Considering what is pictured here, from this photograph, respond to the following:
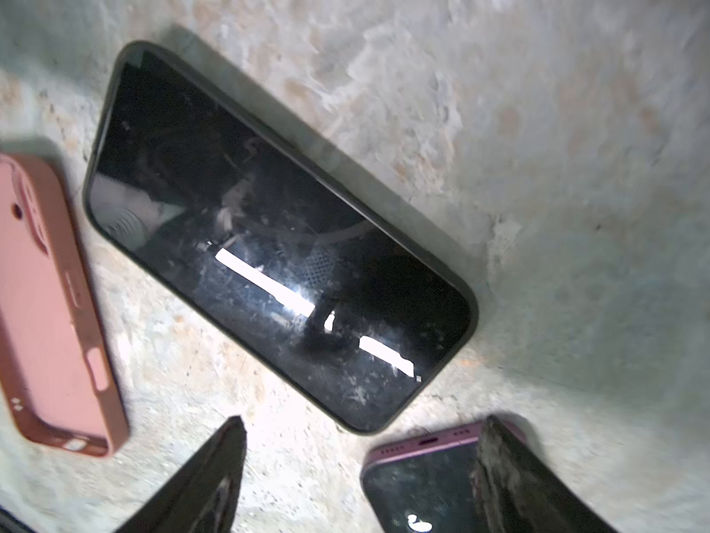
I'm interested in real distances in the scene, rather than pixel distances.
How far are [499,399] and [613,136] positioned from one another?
9.0 centimetres

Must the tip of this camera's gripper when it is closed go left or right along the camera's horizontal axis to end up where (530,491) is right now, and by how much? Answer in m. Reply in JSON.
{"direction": "right", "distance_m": 0.043}

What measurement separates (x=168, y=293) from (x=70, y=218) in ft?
0.190

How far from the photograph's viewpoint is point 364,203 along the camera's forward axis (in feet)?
0.354

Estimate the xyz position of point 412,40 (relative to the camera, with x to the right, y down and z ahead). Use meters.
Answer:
(0.018, -0.065, 0.091)

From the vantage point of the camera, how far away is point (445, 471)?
11.9 cm

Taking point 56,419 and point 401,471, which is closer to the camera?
point 401,471

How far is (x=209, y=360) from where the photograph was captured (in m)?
0.144

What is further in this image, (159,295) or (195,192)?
(159,295)

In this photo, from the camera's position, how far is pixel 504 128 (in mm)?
91

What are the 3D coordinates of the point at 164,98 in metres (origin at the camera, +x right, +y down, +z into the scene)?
(-0.066, -0.054, 0.104)

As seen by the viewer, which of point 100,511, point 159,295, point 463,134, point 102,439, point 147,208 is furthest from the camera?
point 100,511

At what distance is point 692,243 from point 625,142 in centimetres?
3.5

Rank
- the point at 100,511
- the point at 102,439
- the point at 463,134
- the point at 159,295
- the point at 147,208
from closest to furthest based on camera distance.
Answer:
the point at 463,134 → the point at 147,208 → the point at 159,295 → the point at 102,439 → the point at 100,511

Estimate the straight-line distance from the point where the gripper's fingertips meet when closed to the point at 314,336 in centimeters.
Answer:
3.6

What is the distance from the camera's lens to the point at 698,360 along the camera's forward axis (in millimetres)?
94

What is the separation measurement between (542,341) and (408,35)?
104mm

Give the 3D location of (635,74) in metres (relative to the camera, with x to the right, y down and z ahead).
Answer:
(0.077, -0.050, 0.080)

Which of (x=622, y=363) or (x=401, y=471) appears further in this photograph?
(x=401, y=471)

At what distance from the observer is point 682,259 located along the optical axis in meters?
0.089

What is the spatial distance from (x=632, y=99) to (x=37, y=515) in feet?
1.284

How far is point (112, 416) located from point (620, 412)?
229 mm

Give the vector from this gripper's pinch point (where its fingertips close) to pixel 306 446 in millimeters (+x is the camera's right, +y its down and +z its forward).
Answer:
(-23, 30, 48)

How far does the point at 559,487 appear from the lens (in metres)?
0.074

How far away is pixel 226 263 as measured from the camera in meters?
0.119

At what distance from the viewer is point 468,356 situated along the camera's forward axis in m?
0.113

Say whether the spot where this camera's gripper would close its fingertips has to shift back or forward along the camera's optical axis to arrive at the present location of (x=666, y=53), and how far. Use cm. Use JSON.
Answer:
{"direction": "back", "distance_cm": 1.7}
